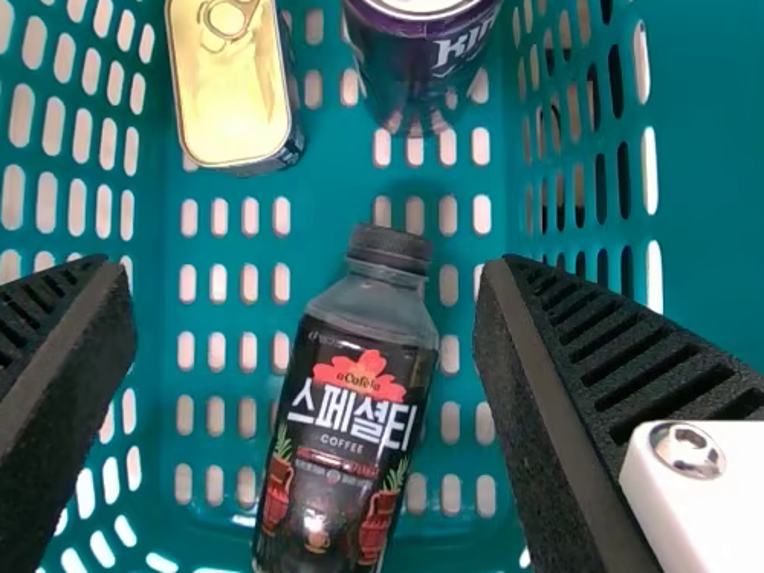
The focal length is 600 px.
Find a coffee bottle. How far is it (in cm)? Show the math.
Location: (347, 419)
Endpoints: (280, 398), (421, 430)
Size in pixels = sqrt((421 - 280)^2 + (430 - 398)^2) = 145 px
True size ≈ 6.3 cm
Depth = focal length * true size / size in pixels = 600 * 6.3 / 145 = 26.1 cm
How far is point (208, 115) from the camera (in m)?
0.290
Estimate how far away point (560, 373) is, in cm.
8.6
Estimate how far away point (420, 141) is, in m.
0.328
